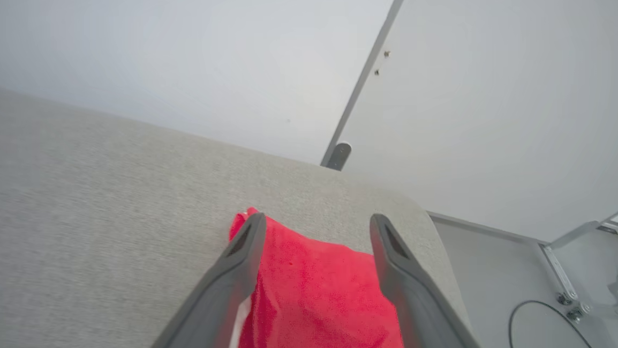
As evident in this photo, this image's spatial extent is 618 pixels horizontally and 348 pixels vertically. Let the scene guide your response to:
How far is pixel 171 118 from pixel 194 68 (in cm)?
13.2

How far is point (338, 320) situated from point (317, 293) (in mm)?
28

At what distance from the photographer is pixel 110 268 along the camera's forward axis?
0.717 ft

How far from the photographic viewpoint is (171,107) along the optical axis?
1.765 feet

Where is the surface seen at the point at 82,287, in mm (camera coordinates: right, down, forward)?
(-179, 90, 204)

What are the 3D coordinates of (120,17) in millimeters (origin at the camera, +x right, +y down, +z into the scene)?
(-304, -252, 418)

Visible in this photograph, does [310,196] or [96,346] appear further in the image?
[310,196]

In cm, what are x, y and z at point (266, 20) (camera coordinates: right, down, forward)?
(-7.0, -25.4, 43.3)

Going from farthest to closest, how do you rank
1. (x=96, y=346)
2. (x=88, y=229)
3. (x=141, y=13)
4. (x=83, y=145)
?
(x=141, y=13) > (x=83, y=145) > (x=88, y=229) > (x=96, y=346)

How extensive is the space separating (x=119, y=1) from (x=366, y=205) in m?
0.49

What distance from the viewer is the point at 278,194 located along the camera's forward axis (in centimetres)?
33.4

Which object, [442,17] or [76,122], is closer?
[76,122]

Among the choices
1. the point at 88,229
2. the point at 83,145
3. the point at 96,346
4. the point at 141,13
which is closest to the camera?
the point at 96,346

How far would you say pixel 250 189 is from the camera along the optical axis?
325mm

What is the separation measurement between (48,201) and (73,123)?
12.2 cm

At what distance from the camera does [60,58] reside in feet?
1.49

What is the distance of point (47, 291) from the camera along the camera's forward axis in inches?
7.64

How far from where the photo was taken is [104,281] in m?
0.21

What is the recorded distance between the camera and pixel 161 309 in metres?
0.21

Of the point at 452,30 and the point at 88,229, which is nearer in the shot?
the point at 88,229

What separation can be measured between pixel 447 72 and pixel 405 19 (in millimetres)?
156

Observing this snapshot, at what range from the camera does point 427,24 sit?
1.588 ft

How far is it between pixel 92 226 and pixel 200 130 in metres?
0.38
